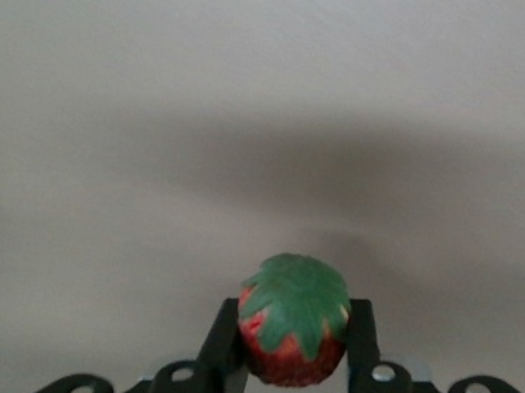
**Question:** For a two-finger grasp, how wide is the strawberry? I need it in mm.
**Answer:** ~28 mm

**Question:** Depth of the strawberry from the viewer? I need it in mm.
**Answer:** ~139 mm

